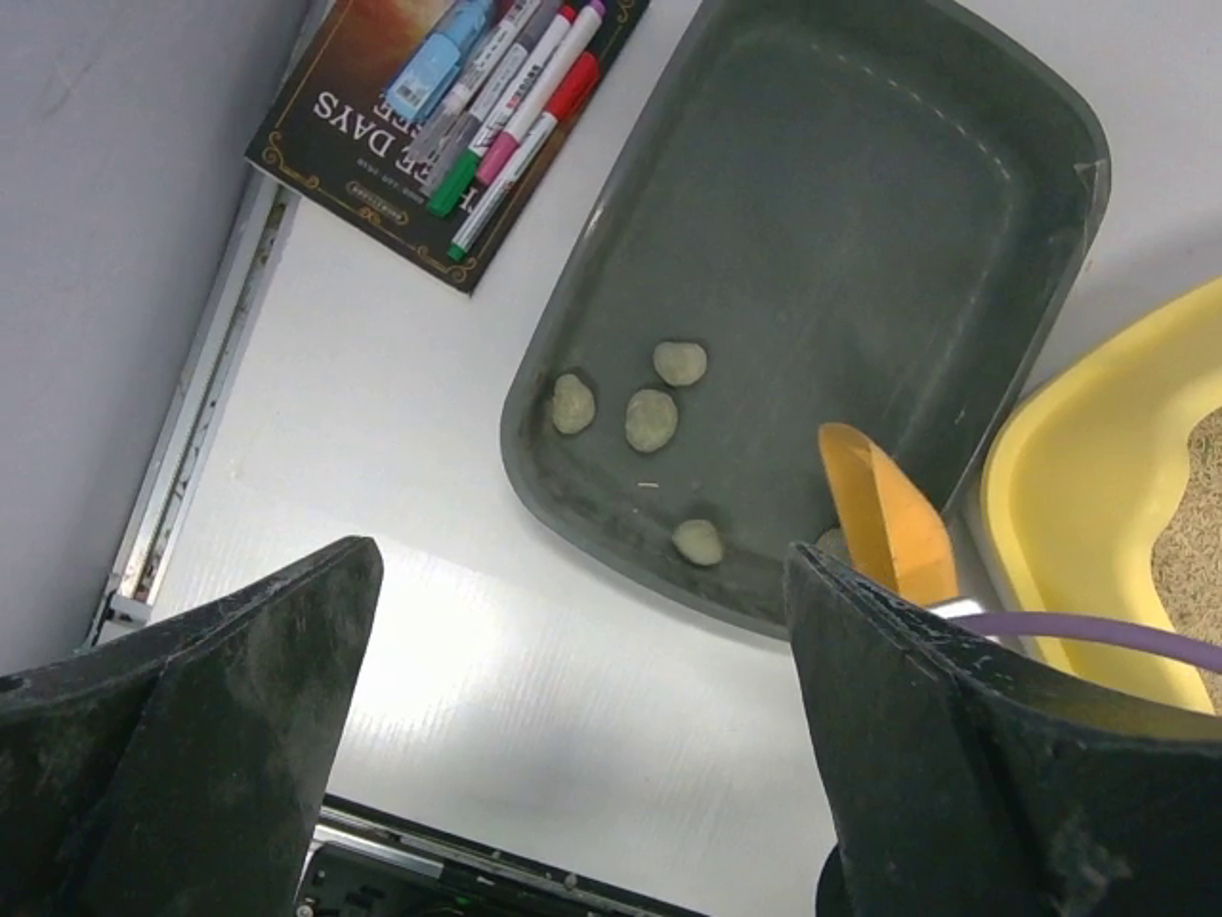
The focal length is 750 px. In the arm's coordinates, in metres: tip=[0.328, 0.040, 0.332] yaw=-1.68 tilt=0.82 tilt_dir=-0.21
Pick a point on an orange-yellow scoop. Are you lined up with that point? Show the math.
Orange-yellow scoop: pixel (898, 535)
Spot straight below the gripper: (563, 467)
Gap right in the picture ≈ 0.138 m
Gap up in the picture ≈ -0.021 m
Picture right, in the arm's axes = (cos(yaw), sin(yaw)) = (cos(-1.68), sin(-1.68)) = (-0.109, -0.994)
Picture up, in the arm's axes = (-sin(yaw), cos(yaw)) = (0.994, -0.109)
Move = gap right · picture right + gap up · picture up = 0.138 · (-0.109, -0.994) + (-0.021) · (0.994, -0.109) = (-0.036, -0.135) m
New position = tip + move = (0.328, 0.040) + (-0.036, -0.135) = (0.292, -0.095) m
Length of the move = √((-0.036)² + (-0.135)²) = 0.140 m
Lined up (within 0.02 m)? 0.140 ≥ 0.02, so no
